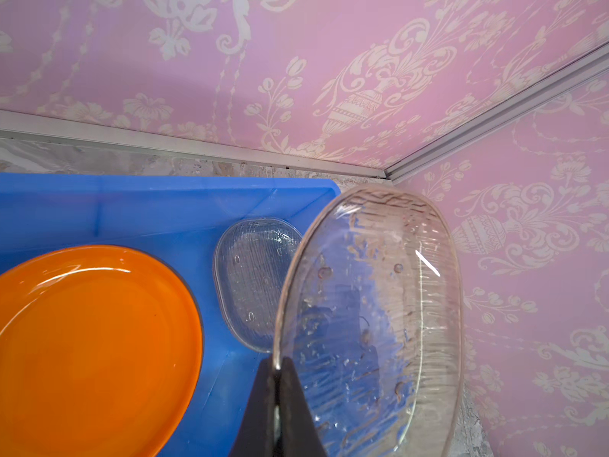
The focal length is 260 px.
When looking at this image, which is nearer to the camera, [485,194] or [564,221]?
[564,221]

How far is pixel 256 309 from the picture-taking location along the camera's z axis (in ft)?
0.95

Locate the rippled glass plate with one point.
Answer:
(370, 316)

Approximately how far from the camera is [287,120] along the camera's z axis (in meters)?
0.38

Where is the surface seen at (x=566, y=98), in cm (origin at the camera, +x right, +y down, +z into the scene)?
(46.4, -21.7, 50.6)

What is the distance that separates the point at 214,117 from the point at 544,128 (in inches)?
23.69

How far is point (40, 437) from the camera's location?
145 mm

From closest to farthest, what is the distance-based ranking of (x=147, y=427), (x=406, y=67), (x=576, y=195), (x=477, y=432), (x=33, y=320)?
(x=33, y=320) < (x=147, y=427) < (x=406, y=67) < (x=576, y=195) < (x=477, y=432)

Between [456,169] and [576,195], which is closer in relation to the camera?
[576,195]

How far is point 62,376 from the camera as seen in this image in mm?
159

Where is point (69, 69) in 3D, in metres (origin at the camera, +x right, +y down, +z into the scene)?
(-0.210, -0.133, 0.206)

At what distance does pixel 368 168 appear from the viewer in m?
0.65

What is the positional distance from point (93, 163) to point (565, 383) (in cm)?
82.1

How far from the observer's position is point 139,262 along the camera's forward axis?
0.20 m

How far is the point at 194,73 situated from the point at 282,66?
95 millimetres

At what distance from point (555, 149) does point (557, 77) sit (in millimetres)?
115

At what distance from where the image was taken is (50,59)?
19.4cm

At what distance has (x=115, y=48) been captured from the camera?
0.20m
